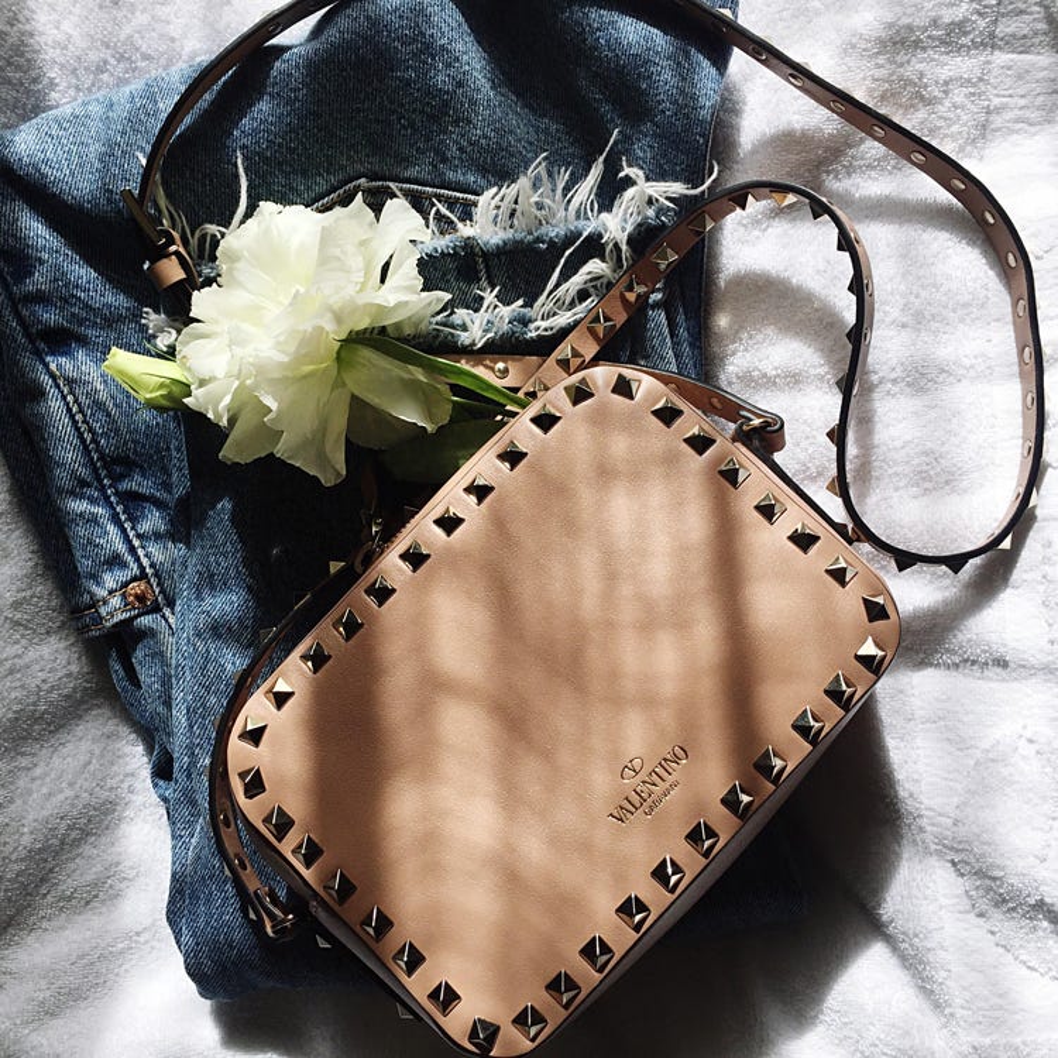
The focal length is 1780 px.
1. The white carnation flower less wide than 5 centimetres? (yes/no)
no
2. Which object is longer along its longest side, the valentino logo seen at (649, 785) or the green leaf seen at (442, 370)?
the green leaf
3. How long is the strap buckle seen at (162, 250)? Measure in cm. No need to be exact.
5 centimetres
